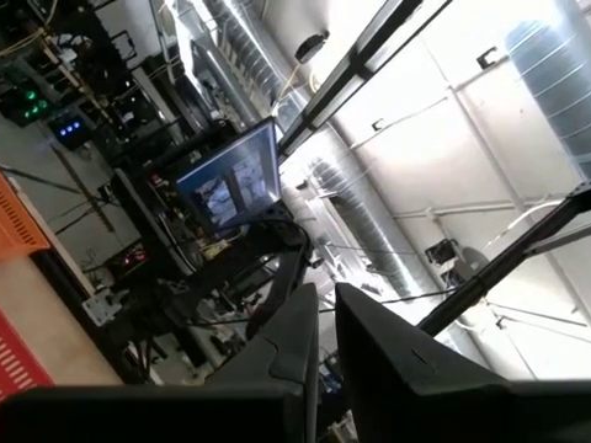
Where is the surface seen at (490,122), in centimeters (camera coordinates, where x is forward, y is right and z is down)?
(269.2, 130.5, -66.2)

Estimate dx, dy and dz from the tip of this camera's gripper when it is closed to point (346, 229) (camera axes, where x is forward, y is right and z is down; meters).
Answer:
(4.465, 0.573, 0.073)

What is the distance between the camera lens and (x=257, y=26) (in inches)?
163.85

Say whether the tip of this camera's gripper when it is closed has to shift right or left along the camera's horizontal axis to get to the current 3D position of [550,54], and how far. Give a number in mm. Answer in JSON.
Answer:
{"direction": "right", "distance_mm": 1165}

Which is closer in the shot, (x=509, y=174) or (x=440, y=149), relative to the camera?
(x=509, y=174)

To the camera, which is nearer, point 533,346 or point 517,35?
point 517,35

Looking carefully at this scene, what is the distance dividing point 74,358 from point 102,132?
4809mm

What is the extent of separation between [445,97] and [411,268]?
1.870m

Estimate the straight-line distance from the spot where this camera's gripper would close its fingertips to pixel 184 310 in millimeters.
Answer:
665

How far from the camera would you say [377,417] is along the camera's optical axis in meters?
0.073

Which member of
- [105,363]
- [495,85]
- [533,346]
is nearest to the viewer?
[105,363]

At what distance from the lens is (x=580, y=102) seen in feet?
6.210

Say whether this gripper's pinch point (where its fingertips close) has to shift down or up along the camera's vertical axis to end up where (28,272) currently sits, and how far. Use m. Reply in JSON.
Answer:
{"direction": "down", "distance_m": 0.061}

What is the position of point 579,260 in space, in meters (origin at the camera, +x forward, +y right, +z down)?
(2.723, 1.925, 0.264)

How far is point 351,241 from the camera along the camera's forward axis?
458.9cm

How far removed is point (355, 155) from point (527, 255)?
11.079ft

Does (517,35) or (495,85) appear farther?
(495,85)

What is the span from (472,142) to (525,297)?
4.652ft

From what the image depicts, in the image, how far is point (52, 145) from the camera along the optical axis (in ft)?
16.092

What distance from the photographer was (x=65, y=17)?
12.629 feet

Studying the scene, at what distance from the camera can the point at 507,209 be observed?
2.994 meters

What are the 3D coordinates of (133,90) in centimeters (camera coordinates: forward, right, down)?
(472.8, -194.1, -156.9)

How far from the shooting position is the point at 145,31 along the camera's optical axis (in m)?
4.690

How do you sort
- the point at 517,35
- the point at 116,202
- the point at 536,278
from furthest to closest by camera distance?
the point at 536,278
the point at 517,35
the point at 116,202

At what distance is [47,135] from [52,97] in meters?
0.682

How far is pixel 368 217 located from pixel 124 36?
3.522 meters

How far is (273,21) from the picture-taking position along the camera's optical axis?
4052 mm
